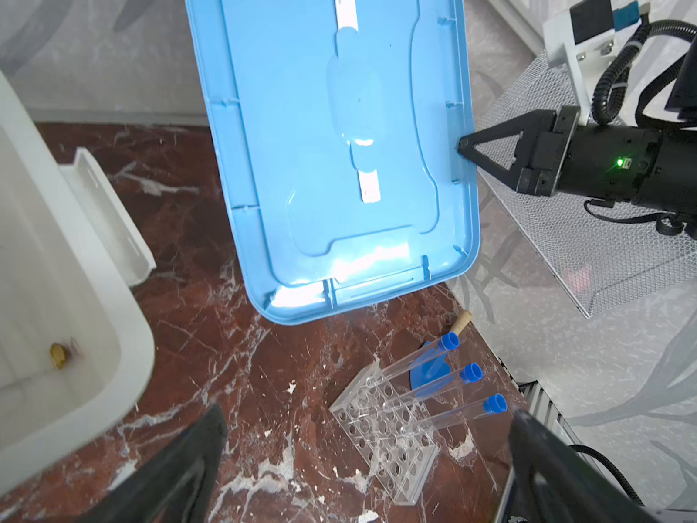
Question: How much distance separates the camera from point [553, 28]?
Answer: about 9.3 inches

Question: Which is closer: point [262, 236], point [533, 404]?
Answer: point [262, 236]

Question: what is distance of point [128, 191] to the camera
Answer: about 14.5 inches

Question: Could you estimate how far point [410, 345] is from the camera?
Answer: about 19.3 inches

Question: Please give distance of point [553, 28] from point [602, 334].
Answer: about 20.7 inches

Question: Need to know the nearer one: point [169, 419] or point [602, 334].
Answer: point [169, 419]

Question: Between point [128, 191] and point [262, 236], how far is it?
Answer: about 9.6 inches

